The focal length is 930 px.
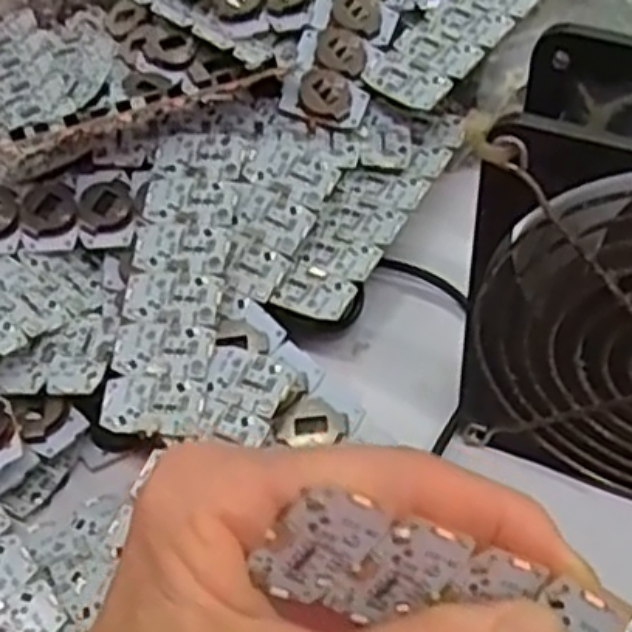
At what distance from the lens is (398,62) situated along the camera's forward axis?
13.24 inches

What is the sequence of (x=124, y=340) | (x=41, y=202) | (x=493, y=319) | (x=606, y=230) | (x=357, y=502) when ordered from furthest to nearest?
(x=41, y=202) → (x=124, y=340) → (x=493, y=319) → (x=606, y=230) → (x=357, y=502)

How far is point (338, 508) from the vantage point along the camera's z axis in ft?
0.512

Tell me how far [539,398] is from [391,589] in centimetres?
9.9

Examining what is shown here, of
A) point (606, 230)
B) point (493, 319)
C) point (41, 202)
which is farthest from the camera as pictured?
point (41, 202)

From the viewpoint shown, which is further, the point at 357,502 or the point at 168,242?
the point at 168,242

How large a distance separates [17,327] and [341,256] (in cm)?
10.3

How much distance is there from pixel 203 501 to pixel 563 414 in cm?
12.4

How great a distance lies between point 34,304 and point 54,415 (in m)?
0.036

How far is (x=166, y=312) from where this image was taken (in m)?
0.284

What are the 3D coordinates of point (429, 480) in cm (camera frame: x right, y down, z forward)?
(2.1, 3.1, 17.2)

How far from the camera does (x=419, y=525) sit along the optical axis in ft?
0.528

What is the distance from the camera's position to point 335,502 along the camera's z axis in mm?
155

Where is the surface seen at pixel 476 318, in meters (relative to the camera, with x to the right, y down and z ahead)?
(0.041, 0.001, 0.240)

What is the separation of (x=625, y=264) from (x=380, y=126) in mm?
145

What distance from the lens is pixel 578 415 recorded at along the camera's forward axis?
0.815ft

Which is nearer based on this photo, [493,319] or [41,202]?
[493,319]

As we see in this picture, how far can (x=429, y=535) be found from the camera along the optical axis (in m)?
0.162

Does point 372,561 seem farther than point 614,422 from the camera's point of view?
No

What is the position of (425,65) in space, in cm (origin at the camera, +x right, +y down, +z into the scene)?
(3.8, -8.6, 33.5)

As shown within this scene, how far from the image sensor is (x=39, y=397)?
0.923ft

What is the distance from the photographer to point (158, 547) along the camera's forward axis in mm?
162

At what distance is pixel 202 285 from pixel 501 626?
0.511 ft
